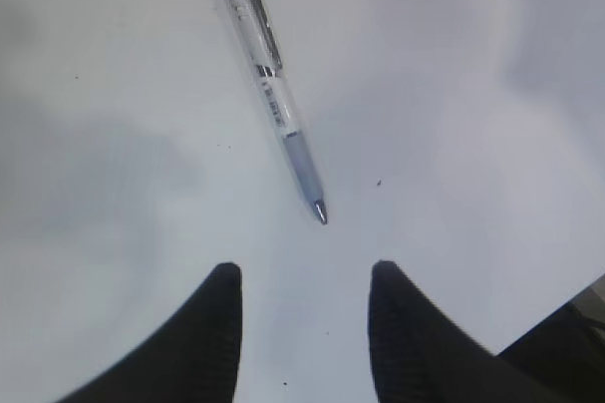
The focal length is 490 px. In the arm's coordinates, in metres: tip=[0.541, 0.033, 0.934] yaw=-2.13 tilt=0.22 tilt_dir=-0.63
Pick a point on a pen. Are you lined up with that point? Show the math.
Pen: pixel (247, 10)
Where the gripper would land: (298, 182)
Offset right in the picture ≈ -0.027 m
Offset up in the picture ≈ 0.092 m
Picture right, in the arm's axes = (cos(yaw), sin(yaw)) = (cos(-2.13), sin(-2.13)) = (-0.531, -0.848)
Picture up, in the arm's axes = (-sin(yaw), cos(yaw)) = (0.848, -0.531)
Move = offset right × picture right + offset up × picture up = -0.027 × (-0.531, -0.848) + 0.092 × (0.848, -0.531) = (0.092, -0.026) m
New position = tip + move = (0.541, 0.033) + (0.092, -0.026) = (0.633, 0.007) m
Distance to move = √(0.092² + (-0.026)²) = 0.096 m
Lined up (within 0.02 m)? 0.096 ≥ 0.02, so no
